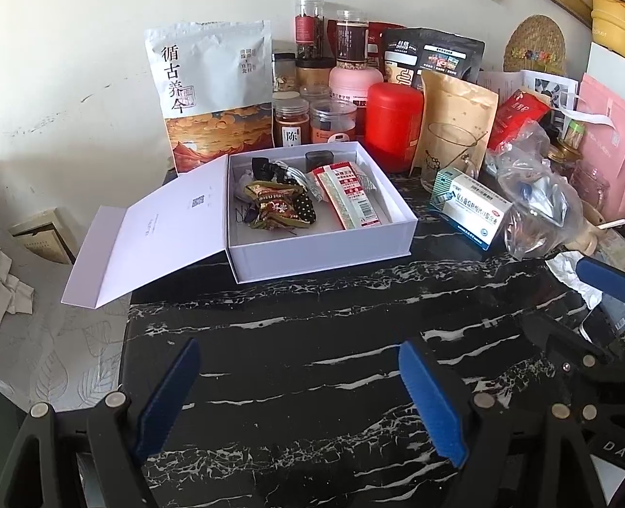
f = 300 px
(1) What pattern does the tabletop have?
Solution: White marble-like veins on black
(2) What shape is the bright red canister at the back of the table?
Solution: It is a cylinder with rounded edges.
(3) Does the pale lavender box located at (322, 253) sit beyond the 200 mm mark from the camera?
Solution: yes
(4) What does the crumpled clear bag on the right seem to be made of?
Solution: Thin transparent plastic
